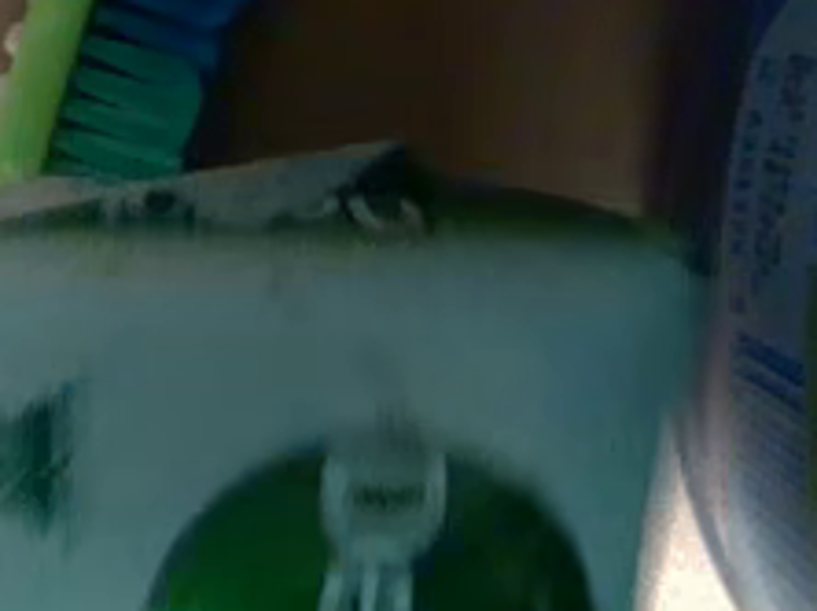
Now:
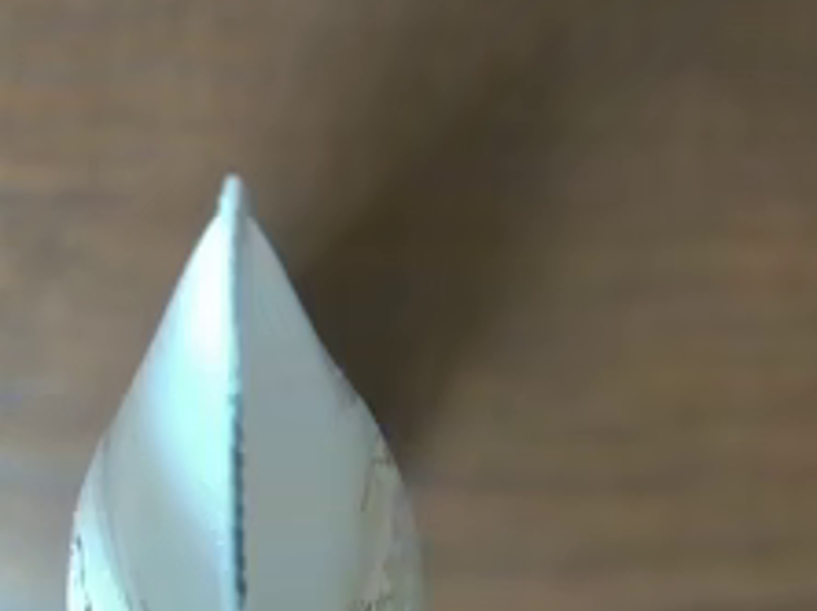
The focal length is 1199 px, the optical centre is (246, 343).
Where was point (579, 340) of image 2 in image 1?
out of view
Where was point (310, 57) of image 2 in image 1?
out of view
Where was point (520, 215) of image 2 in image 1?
out of view
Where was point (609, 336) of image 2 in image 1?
out of view
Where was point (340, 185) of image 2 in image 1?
out of view
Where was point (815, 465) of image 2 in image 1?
out of view
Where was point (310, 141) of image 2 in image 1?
out of view
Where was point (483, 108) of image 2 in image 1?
out of view
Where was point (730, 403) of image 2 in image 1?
out of view
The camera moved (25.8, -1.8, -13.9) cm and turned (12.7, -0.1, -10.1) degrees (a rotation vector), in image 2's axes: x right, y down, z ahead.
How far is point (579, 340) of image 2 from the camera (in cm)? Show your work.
In image 1: out of view, so can't triangulate
Depth: about 25.4 cm
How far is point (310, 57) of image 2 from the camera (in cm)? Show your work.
In image 1: out of view, so can't triangulate
Depth: about 25.2 cm
